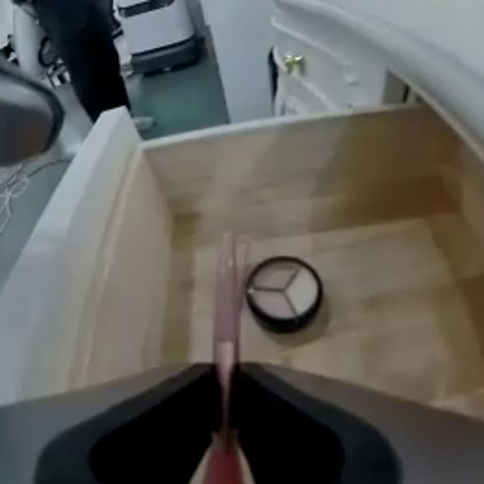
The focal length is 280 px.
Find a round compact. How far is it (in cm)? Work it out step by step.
Location: (282, 292)
Edges: (284, 256), (284, 334)
Apparent size = 334 - 256 = 78 px
Physical size ≈ 5.2 cm
Distance from the camera = focal length · physical size / apparent size = 280 · 5.2 / 78 = 18.7 cm
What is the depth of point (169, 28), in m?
2.083
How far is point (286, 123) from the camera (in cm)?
18.8
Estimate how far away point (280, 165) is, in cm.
21.0
